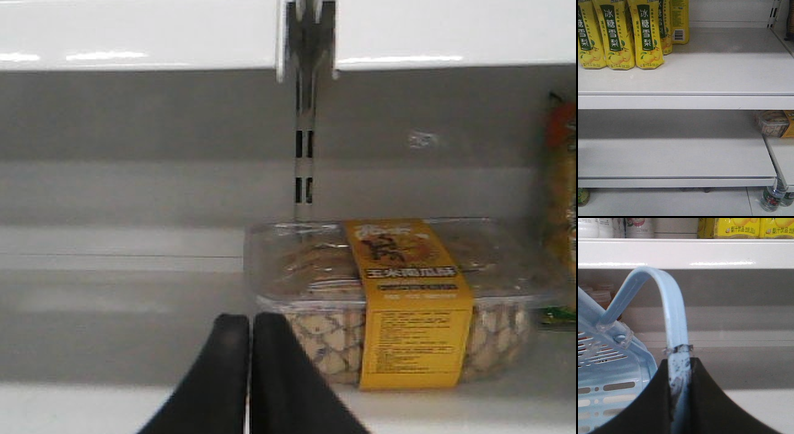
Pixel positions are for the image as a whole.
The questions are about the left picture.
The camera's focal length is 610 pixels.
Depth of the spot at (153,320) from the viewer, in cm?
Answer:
About 57.1 centimeters
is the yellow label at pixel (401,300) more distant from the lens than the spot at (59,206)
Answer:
No
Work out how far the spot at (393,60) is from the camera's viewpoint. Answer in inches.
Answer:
About 8.3 inches
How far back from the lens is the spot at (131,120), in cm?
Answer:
About 61.0 centimeters
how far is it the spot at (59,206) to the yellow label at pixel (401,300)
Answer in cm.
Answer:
About 40.4 centimeters
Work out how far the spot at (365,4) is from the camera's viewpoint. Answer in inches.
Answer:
About 8.3 inches
